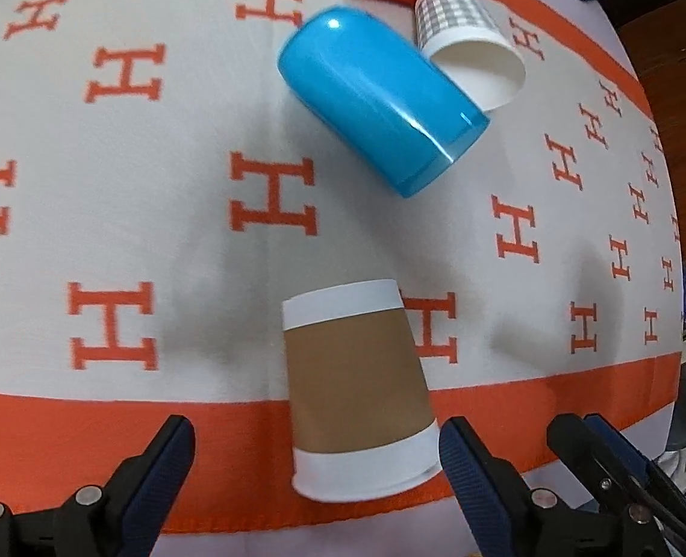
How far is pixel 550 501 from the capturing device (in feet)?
0.220

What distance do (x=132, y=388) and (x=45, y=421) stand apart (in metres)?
0.058

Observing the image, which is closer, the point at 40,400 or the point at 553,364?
the point at 40,400

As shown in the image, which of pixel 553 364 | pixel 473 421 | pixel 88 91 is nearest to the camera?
pixel 88 91

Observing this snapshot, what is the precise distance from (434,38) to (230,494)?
298mm

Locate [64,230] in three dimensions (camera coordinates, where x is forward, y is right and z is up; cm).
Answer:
(15.4, -14.4, 3.0)

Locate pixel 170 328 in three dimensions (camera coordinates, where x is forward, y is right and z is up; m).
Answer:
(0.170, -0.086, -0.024)

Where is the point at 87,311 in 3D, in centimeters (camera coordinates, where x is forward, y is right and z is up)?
(15.5, -12.9, -1.3)

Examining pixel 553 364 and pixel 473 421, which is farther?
pixel 553 364

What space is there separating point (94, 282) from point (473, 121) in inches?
8.21

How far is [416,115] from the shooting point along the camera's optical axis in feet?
0.546

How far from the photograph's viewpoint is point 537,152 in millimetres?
280

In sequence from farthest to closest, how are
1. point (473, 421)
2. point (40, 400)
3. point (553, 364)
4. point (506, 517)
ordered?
point (553, 364), point (473, 421), point (40, 400), point (506, 517)

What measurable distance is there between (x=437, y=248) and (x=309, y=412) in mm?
134

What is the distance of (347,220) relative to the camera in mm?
209

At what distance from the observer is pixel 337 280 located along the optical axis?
20.4 cm

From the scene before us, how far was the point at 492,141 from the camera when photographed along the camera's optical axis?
26.0 cm

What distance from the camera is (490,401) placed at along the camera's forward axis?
23.5 centimetres

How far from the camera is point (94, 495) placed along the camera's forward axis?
0.198ft

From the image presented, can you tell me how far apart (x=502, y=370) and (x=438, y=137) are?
0.165 m

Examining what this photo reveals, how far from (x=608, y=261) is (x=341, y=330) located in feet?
1.049

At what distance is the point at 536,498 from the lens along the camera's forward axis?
0.226ft

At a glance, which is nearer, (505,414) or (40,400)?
(40,400)
